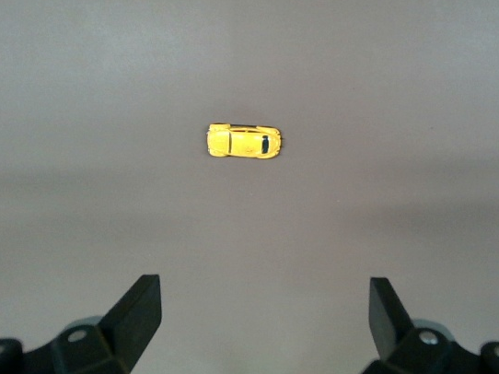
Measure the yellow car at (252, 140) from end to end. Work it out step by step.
Physical span ≈ 10.5 cm
Edges: (207, 139), (280, 142)
Span in the image = √((280 - 207)² + (142 - 139)²) = 73 px
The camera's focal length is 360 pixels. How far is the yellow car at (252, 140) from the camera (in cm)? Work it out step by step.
Depth = focal length · physical span / span in the image = 360 · 10.5 / 73 = 51.8 cm
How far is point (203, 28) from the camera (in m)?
0.503
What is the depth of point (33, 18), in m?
0.504
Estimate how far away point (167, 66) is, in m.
0.514
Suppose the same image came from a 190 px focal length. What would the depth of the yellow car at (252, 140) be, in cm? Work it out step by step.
Depth = focal length · physical span / span in the image = 190 · 10.5 / 73 = 27.3 cm
